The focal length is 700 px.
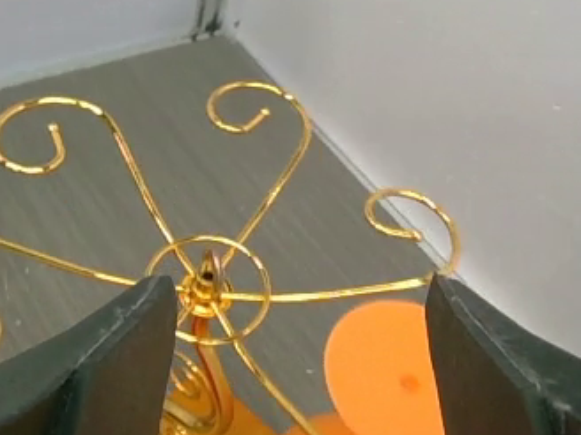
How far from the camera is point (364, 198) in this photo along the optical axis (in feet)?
2.705

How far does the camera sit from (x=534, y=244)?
2.309 feet

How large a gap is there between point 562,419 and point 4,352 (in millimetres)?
608

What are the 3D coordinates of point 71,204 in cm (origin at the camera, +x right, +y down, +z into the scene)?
(-22.4, -1.4, 72.0)

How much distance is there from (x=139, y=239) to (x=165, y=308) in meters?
0.585

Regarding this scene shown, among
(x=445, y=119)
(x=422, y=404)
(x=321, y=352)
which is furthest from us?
(x=445, y=119)

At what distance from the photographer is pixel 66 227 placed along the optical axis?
70.1cm

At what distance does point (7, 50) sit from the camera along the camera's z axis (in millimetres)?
842

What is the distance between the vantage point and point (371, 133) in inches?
32.91

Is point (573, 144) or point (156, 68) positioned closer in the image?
point (573, 144)

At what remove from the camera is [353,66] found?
0.818m

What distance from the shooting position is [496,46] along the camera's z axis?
65.7cm

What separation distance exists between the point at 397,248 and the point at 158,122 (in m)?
0.315

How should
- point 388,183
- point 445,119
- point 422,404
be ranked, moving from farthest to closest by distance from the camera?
point 388,183
point 445,119
point 422,404

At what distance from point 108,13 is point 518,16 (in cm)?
52.2

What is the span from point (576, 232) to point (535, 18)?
20.6cm

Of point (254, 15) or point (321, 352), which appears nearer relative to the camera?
point (321, 352)

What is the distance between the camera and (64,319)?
64.3 centimetres

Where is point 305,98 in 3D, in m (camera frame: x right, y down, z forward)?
(0.020, -0.156, 0.908)

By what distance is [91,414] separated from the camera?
9.6cm

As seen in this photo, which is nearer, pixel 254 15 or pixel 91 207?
pixel 91 207

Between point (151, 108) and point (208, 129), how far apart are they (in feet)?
0.237

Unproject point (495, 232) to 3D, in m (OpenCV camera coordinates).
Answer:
(0.219, 0.016, 0.738)
